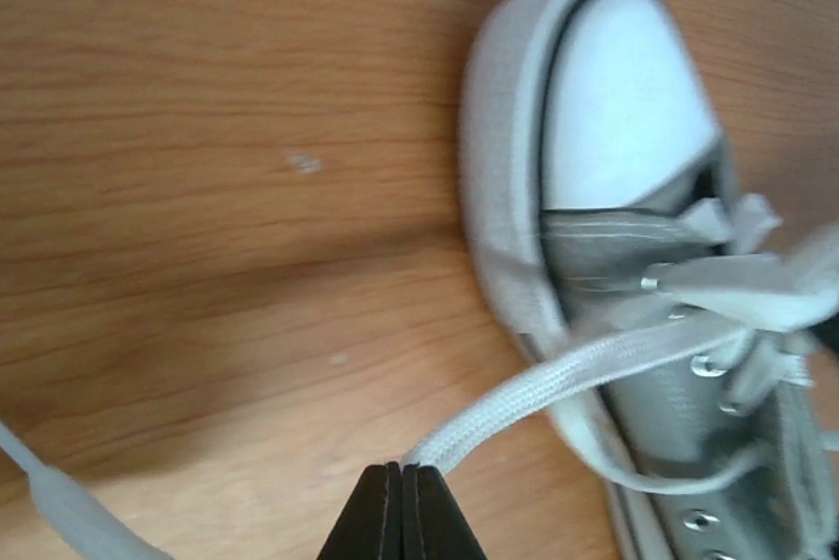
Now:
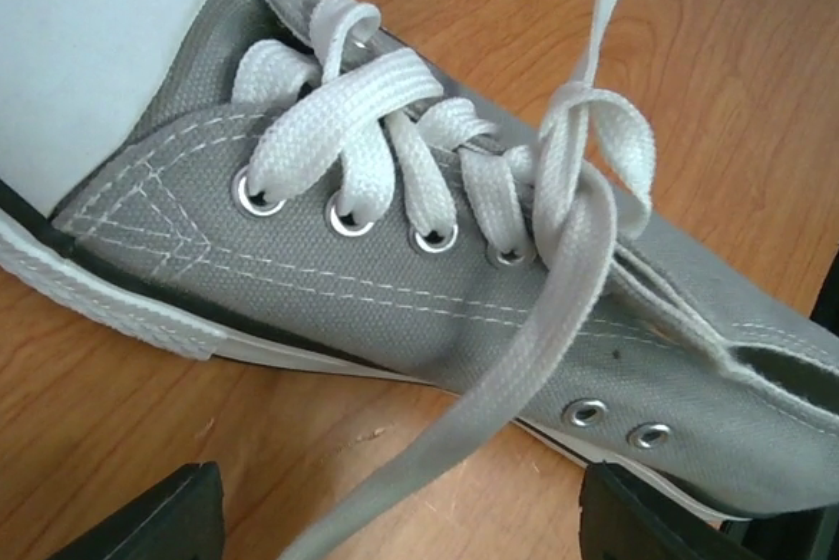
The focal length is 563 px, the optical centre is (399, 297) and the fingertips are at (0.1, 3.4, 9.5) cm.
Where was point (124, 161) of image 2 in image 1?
[619, 218]
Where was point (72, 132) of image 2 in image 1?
[606, 182]
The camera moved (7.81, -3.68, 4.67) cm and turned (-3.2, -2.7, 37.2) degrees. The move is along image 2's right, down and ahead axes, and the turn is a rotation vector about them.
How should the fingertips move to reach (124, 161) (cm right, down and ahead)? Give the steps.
Match in image 1: (619, 218)
Lens distortion: small
With the camera's turn undone = (619, 218) rotated by (3.2, 2.7, -37.2) degrees = (546, 56)
Disparity in x = 546 − 124 = 422 px
Pixels from centre = 546 − 399 = 147 px
Depth = (focal length × move right − pixels from centre × move ahead) ÷ disparity = (563 × 7.81 − 147 × 4.67) ÷ 422 = (4397.03 − 686.49) ÷ 422 = 3710.54 ÷ 422 = 8.8 cm
Right of the camera = (x − centre x) × depth ÷ focal length = (124 − 399) × 8.8 ÷ 563 = -4.3 cm
Down from the camera = (y − centre y) × depth ÷ focal length = (161 − 297) × 8.8 ÷ 563 = -2.1 cm
From the fingertips = (right, down, depth) − fingertips = (-4.3, -2.1, 8.8) − (0.1, 3.4, 9.5) = (-4.4, -5.5, -0.7) cm
Would closing now pinch that exact spot? no
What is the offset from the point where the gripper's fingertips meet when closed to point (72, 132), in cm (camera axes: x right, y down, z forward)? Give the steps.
Match in image 1: (606, 182)
Lens distortion: small
With the camera's turn undone = (606, 182) rotated by (3.2, 2.7, -37.2) degrees = (513, 35)
Disparity in x = 513 − 72 = 441 px
Pixels from centre = 513 − 399 = 114 px
Depth = (focal length × move right − pixels from centre × move ahead) ÷ disparity = (563 × 7.81 − 114 × 4.67) ÷ 441 = (4397.03 − 532.38) ÷ 441 = 3864.65 ÷ 441 = 8.8 cm
Right of the camera = (x − centre x) × depth ÷ focal length = (72 − 399) × 8.8 ÷ 563 = -5.1 cm
Down from the camera = (y − centre y) × depth ÷ focal length = (132 − 297) × 8.8 ÷ 563 = -2.6 cm
From the fingertips = (right, down, depth) − fingertips = (-5.1, -2.6, 8.8) − (0.1, 3.4, 9.5) = (-5.2, -6.0, -0.7) cm
Would closing now pinch that exact spot? no
